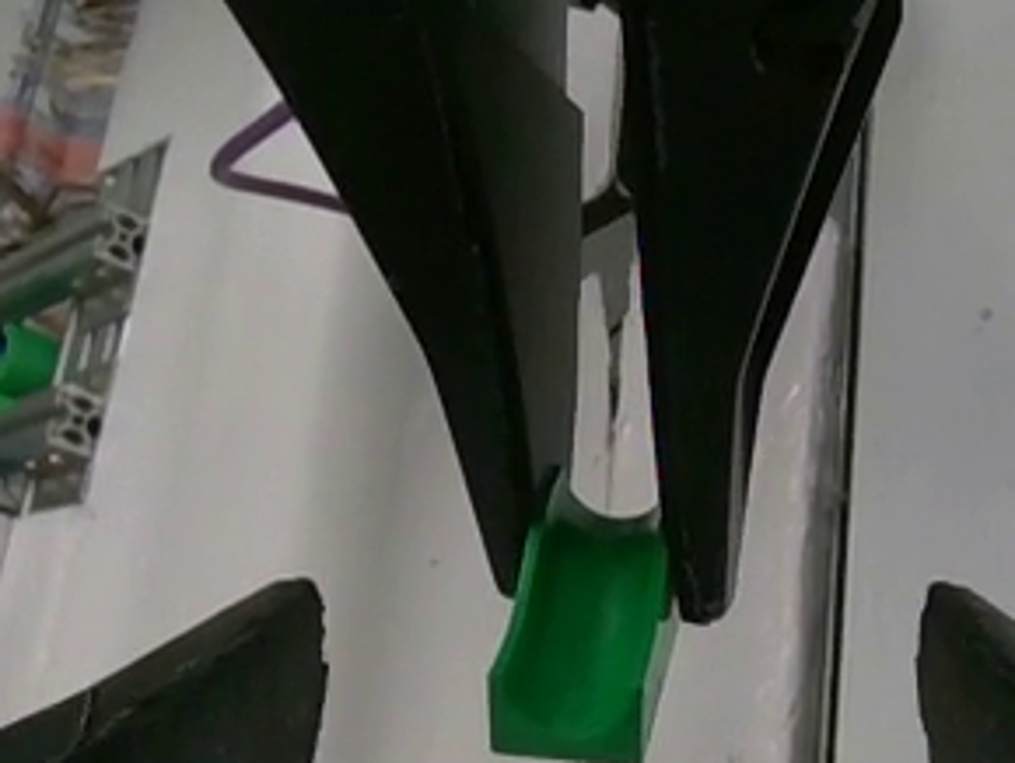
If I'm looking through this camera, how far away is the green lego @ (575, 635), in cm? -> About 14.4 cm from the camera.
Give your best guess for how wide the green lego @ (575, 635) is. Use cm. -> 1.7 cm or so.
